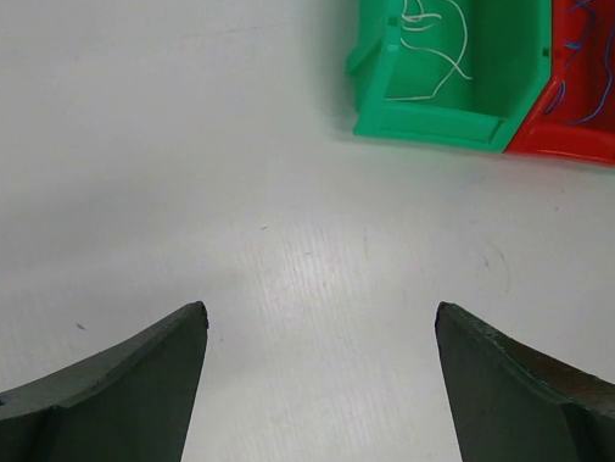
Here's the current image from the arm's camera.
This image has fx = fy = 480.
What's the depth to the surface at [480, 3]? Tell me briefly. Answer: The depth is 38cm.
What's the depth to the surface at [432, 115]? Tell me briefly. Answer: The depth is 33cm.
What's the depth to the surface at [361, 240]? Tell me briefly. Answer: The depth is 36cm.
What's the depth to the surface at [50, 345]? Tell me briefly. Answer: The depth is 30cm.
What's the depth to the surface at [509, 161]? Tell me briefly. Answer: The depth is 40cm.
